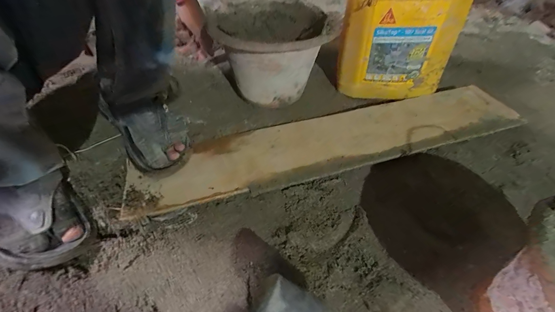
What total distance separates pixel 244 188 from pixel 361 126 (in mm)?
282

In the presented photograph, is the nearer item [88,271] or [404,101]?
[88,271]

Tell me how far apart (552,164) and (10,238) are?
92.3 cm

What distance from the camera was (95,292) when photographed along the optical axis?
336 millimetres

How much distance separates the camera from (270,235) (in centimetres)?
40.3

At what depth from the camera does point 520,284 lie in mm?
271

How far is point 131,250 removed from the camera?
370 mm

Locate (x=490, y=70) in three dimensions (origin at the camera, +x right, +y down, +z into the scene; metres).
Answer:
(0.628, -0.253, 0.750)

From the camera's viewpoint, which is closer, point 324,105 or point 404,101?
point 404,101

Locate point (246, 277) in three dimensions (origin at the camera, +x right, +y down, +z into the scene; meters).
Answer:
(-0.044, 0.174, 0.363)

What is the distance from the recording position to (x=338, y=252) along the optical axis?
1.302 feet

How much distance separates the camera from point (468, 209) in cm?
44.0

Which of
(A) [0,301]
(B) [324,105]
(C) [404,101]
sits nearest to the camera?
(A) [0,301]

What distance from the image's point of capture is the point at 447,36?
1.699 ft

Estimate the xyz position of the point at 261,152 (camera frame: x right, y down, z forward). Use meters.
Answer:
(-0.032, -0.006, 0.489)

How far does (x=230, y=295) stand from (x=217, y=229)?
3.98 inches

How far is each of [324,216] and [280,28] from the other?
17.09 inches

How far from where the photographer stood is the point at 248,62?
488 millimetres

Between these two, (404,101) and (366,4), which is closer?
(366,4)

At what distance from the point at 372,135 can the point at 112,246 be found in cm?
48.8

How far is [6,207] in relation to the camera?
353 millimetres

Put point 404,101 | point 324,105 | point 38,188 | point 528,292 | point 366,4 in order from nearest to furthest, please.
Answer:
point 528,292 < point 38,188 < point 366,4 < point 404,101 < point 324,105

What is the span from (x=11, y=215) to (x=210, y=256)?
0.277m
